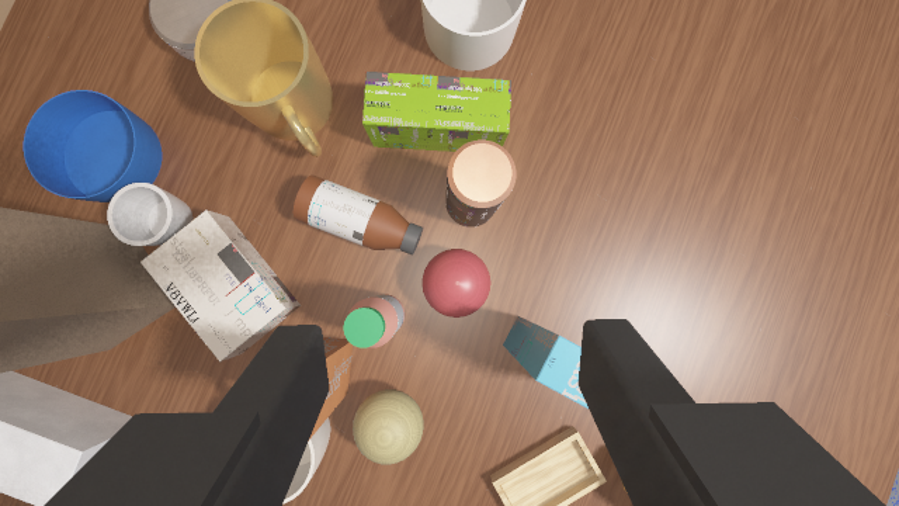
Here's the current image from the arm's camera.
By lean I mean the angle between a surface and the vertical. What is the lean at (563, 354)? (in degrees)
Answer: 90 degrees
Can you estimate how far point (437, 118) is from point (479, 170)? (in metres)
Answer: 0.094 m
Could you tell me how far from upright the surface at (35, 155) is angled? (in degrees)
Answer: 3 degrees
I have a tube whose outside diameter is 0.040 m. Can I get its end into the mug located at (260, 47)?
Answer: yep
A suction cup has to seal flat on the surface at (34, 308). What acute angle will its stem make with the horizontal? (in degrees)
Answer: 0 degrees
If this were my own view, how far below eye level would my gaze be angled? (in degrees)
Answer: 86 degrees
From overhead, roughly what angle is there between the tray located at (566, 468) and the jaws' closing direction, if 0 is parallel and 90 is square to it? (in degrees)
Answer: 29 degrees
